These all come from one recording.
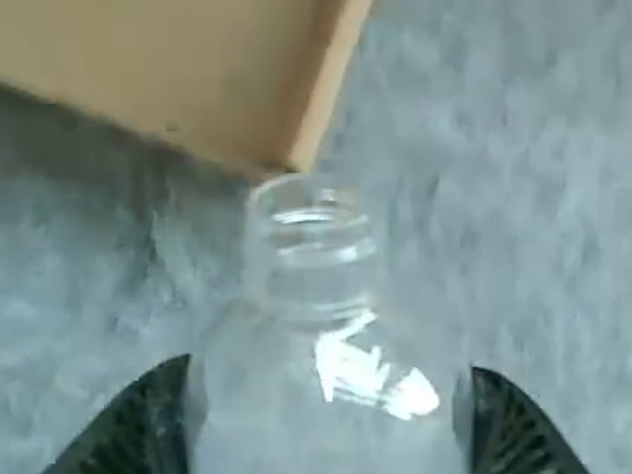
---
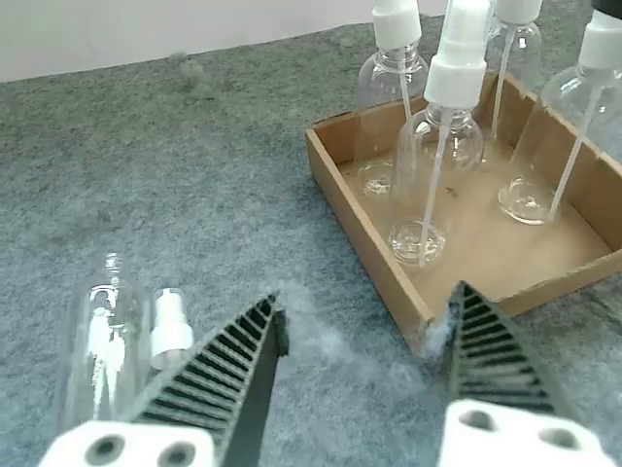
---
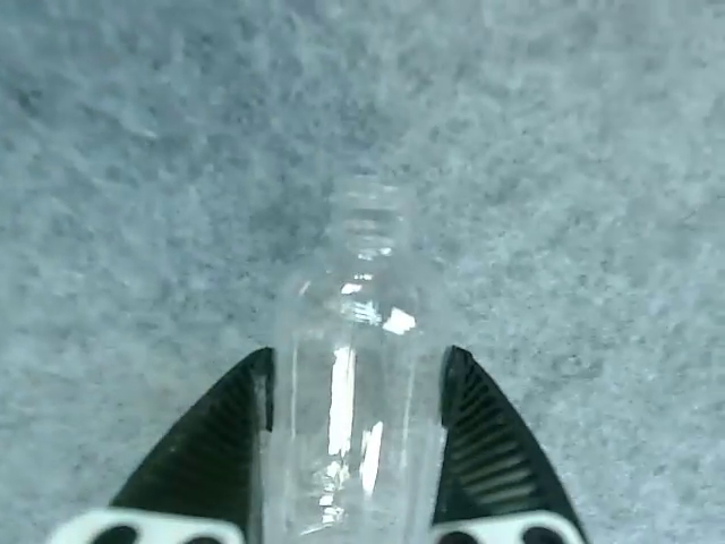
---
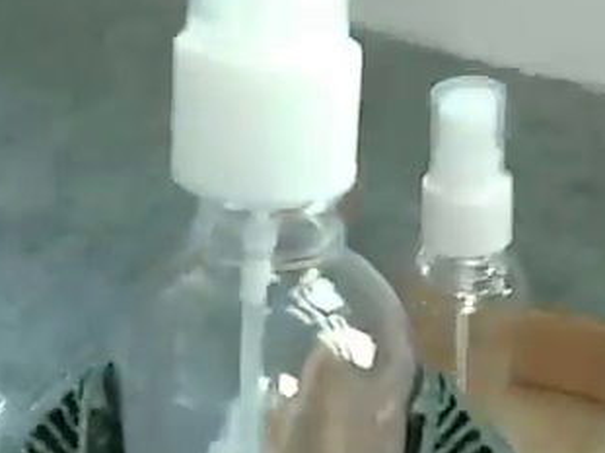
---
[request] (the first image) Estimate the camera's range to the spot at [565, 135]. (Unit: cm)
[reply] 24.3 centimetres
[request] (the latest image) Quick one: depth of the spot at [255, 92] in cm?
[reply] 9.8 centimetres
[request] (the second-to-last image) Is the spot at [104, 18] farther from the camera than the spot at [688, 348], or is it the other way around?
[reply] the spot at [688, 348]
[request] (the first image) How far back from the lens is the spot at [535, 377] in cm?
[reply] 24.1 centimetres
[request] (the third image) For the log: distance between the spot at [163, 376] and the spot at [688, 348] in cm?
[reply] 14.4 centimetres
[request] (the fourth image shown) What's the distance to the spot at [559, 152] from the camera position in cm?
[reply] 40.2 centimetres
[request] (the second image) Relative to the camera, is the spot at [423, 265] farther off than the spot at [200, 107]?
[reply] no
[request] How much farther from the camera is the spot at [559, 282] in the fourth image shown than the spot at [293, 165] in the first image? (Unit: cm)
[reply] 16.8 centimetres
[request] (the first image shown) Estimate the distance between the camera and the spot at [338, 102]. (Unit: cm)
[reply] 23.0 centimetres
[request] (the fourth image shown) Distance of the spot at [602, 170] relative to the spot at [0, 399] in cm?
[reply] 27.0 centimetres
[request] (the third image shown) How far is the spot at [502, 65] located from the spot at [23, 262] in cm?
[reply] 11.9 centimetres
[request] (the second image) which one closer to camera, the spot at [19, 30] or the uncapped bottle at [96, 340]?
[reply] the uncapped bottle at [96, 340]
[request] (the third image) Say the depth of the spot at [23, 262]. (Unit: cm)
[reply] 12.0 centimetres
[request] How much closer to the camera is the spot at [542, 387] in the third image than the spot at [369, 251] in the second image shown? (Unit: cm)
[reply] 10.0 centimetres
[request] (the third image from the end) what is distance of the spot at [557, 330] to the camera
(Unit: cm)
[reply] 23.9 centimetres
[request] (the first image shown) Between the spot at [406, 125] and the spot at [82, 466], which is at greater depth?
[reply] the spot at [406, 125]
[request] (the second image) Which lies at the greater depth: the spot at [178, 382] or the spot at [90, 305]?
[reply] the spot at [90, 305]
